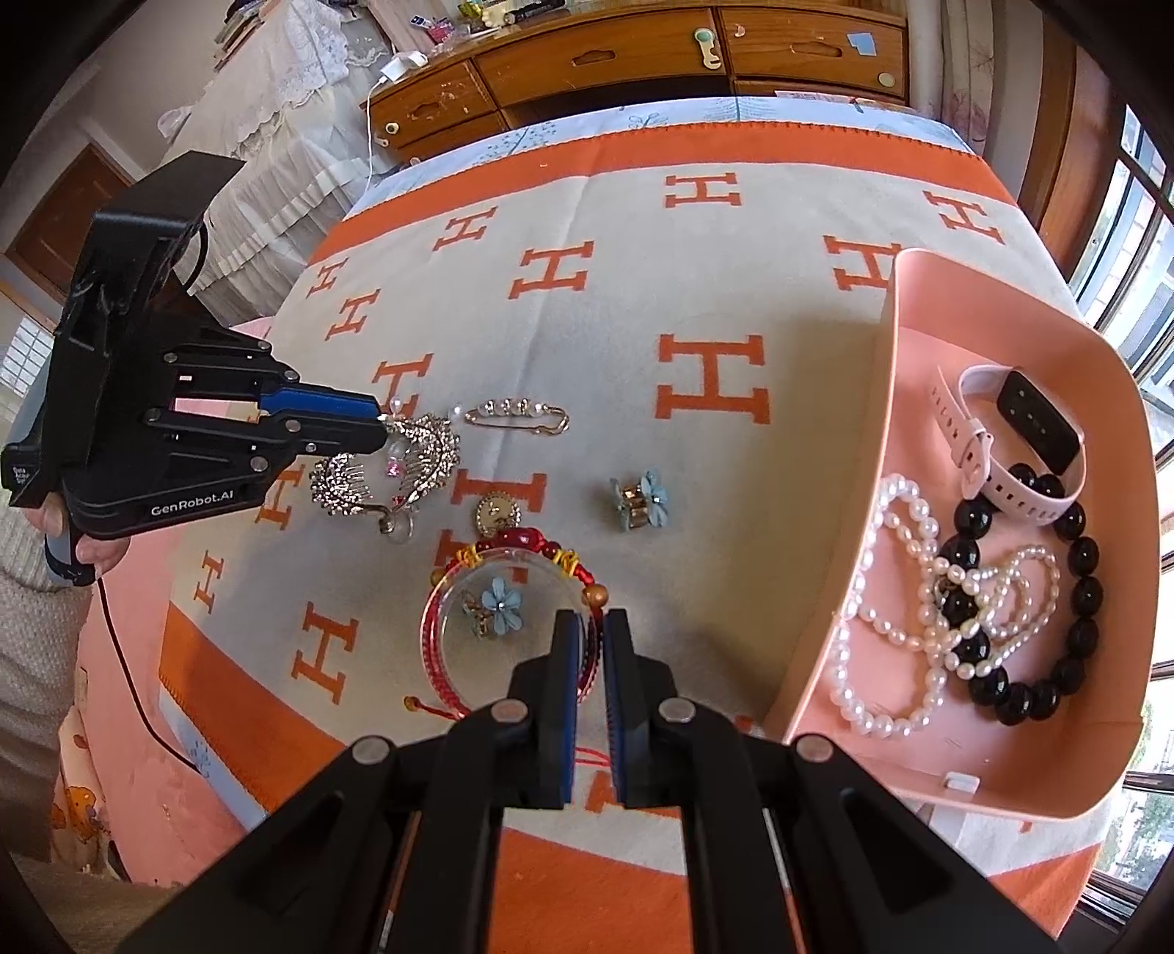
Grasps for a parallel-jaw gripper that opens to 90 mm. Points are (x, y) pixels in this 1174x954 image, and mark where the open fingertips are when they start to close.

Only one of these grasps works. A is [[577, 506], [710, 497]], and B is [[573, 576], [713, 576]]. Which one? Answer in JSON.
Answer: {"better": "A", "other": "misses"}

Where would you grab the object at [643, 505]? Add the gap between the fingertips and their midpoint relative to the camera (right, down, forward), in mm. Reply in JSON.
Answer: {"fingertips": [[597, 496], [694, 503]], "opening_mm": 36, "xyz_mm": [20, -2, 160]}

